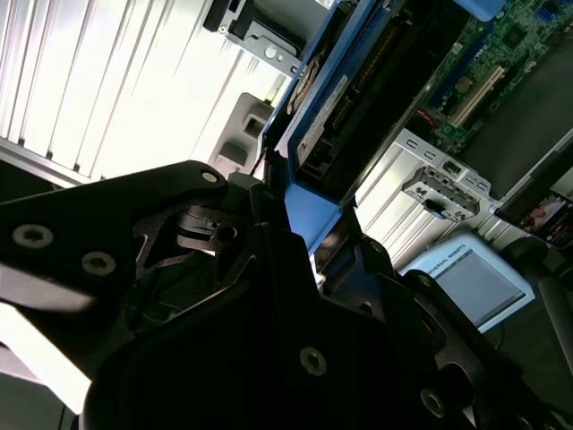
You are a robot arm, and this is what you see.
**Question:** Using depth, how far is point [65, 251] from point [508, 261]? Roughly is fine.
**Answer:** Estimated: 694 mm.

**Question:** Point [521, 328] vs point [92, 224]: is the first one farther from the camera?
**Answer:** Yes.

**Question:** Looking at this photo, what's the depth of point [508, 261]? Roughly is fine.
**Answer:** That's 607 mm.

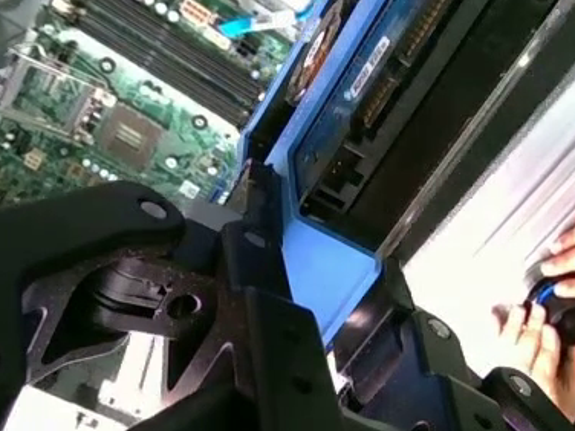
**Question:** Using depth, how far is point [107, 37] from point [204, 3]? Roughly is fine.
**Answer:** Estimated: 70 mm.

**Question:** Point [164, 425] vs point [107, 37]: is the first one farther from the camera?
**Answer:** No.

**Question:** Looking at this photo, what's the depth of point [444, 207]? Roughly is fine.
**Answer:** That's 314 mm.

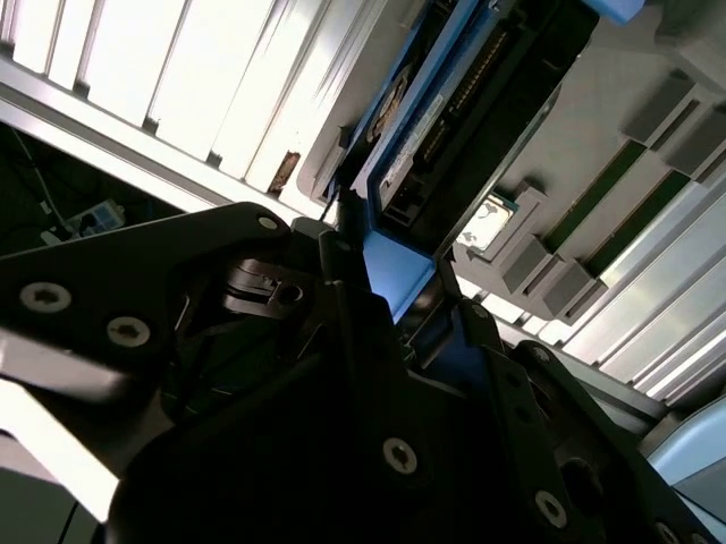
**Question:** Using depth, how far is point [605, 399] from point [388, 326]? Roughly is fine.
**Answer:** Estimated: 362 mm.

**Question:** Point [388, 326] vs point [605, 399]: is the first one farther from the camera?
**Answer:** No.

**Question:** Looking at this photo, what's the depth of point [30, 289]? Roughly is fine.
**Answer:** That's 64 mm.

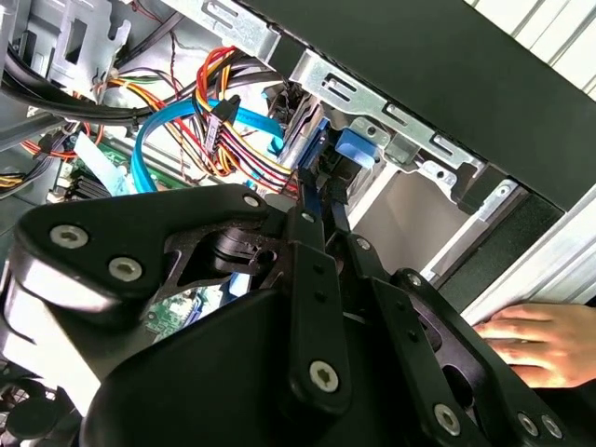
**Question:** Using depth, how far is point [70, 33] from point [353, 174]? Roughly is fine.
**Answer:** Estimated: 198 mm.

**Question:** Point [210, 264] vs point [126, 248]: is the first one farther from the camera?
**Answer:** Yes.

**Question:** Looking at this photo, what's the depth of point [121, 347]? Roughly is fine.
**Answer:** That's 67 mm.

